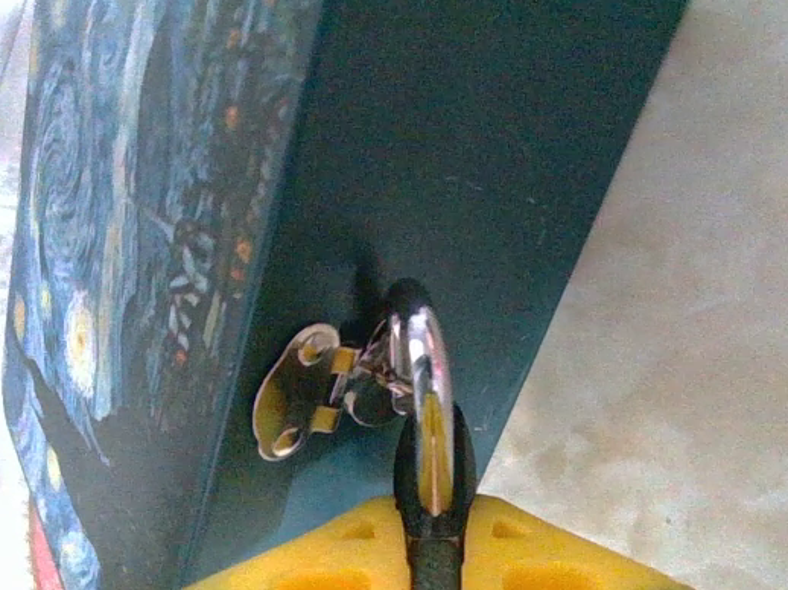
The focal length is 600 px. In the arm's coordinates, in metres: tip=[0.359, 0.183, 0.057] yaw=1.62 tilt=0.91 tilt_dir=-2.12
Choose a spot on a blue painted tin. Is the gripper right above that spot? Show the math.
Blue painted tin: pixel (457, 136)
Where the gripper would land: (588, 477)
Error right in the image ≈ 0.009 m (measured parallel to the ground, though from here the point appears left of the landing spot)
Error up in the image ≈ 0.060 m
Image right, in the arm's axes = (cos(yaw), sin(yaw)) = (cos(1.62), sin(1.62)) = (-0.049, 0.999)
Image up, in the arm's axes = (-sin(yaw), cos(yaw)) = (-0.999, -0.049)
Move = error right × image right + error up × image up = 0.009 × (-0.049, 0.999) + 0.060 × (-0.999, -0.049) = (-0.060, 0.006) m
Goal = tip + move = (0.359, 0.183) + (-0.060, 0.006) = (0.299, 0.189) m
Length of the move = √((-0.060)² + 0.006²) = 0.060 m
Lined up (within 0.02 m)? 0.060 ≥ 0.02, so no
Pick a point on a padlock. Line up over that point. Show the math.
Padlock: pixel (428, 461)
Where the gripper would land: (588, 477)
Error right in the image ≈ 0.009 m (measured parallel to the ground, though from here the point appears left of the landing spot)
Error up in the image ≈ 0.015 m
Image right, in the arm's axes = (cos(yaw), sin(yaw)) = (cos(1.62), sin(1.62)) = (-0.049, 0.999)
Image up, in the arm's axes = (-sin(yaw), cos(yaw)) = (-0.999, -0.049)
Move = error right × image right + error up × image up = 0.009 × (-0.049, 0.999) + 0.015 × (-0.999, -0.049) = (-0.015, 0.008) m
Goal = tip + move = (0.359, 0.183) + (-0.015, 0.008) = (0.344, 0.191) m
Length of the move = √((-0.015)² + 0.008²) = 0.017 m
Already lined up (within 0.02 m)? 0.017 < 0.02, so yes
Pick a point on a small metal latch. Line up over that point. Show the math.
Small metal latch: pixel (295, 386)
Where the gripper would land: (588, 477)
Error right in the image ≈ -0.009 m
Error up in the image ≈ 0.023 m
Image right, in the arm's axes = (cos(yaw), sin(yaw)) = (cos(1.62), sin(1.62)) = (-0.049, 0.999)
Image up, in the arm's axes = (-sin(yaw), cos(yaw)) = (-0.999, -0.049)
Move = error right × image right + error up × image up = -0.009 × (-0.049, 0.999) + 0.023 × (-0.999, -0.049) = (-0.023, -0.010) m
Goal = tip + move = (0.359, 0.183) + (-0.023, -0.010) = (0.336, 0.173) m
Length of the move = √((-0.023)² + (-0.010)²) = 0.025 m
Already lined up (within 0.02 m)? 0.025 ≥ 0.02, so no
